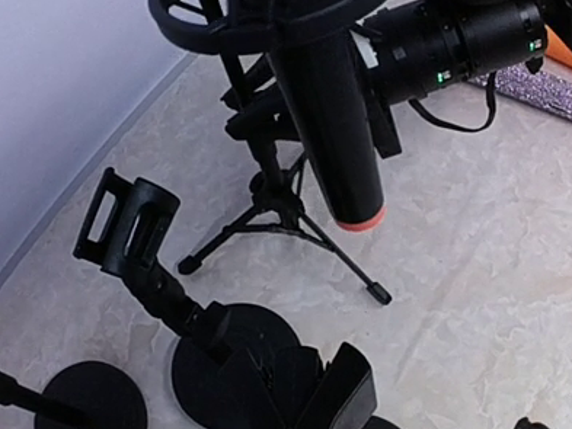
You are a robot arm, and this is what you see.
How far back from the lens is point [338, 103]? (in cm) Use a full sentence.
Answer:
Measured from the camera, point [338, 103] is 20.8 cm away.
depth of point [90, 95]
(in cm) Use a full sentence.
Answer:
Point [90, 95] is at a depth of 56.8 cm.
Do you think point [399, 99] or point [427, 224] is closer to the camera? Use a full sentence.
Answer:
Of point [399, 99] and point [427, 224], the lower depth value goes to point [399, 99].
Give me the depth of point [303, 335]. (in cm) Use a full sentence.
Answer:
Point [303, 335] sits 42.1 cm from the camera.
What is the depth value of point [220, 79]? (in cm) Use a full sentence.
Answer:
From where the picture was taken, point [220, 79] is about 61.2 cm away.
depth from camera for point [409, 211]
(in cm) Use a full sentence.
Answer:
As far as I can tell, point [409, 211] is 46.4 cm from the camera.
